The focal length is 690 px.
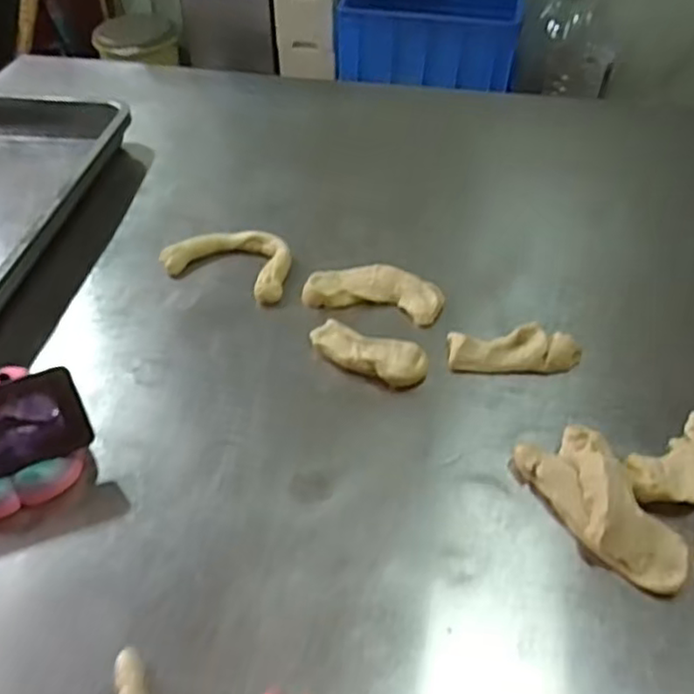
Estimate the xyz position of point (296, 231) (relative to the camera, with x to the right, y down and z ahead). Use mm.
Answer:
(-62, -142, 842)

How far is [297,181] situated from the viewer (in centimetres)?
87.5

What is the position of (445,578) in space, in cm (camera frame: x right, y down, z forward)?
(7.6, 17.8, 53.2)

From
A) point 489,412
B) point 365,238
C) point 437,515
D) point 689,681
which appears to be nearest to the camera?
point 689,681

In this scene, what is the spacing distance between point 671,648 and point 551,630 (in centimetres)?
8.5

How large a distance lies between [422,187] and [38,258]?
479 millimetres

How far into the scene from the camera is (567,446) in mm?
593

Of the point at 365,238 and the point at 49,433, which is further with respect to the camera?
the point at 365,238

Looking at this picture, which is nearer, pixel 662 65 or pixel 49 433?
pixel 49 433

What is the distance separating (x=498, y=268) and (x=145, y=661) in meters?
0.524

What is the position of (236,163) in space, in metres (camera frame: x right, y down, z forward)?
(-0.153, -0.254, 0.948)

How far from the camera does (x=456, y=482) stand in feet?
1.935

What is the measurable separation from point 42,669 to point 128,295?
40.1 centimetres

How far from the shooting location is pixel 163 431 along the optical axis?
630mm

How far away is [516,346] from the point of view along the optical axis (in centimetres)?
66.9

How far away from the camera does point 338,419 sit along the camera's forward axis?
64.0 cm

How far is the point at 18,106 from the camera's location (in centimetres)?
104.5

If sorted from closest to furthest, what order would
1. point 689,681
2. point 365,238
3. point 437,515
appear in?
point 689,681, point 437,515, point 365,238

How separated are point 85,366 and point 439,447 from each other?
1.175 ft

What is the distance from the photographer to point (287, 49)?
196.4 cm

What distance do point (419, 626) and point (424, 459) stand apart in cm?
14.7

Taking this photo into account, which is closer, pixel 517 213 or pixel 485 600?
pixel 485 600

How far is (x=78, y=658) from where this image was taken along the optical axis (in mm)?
490
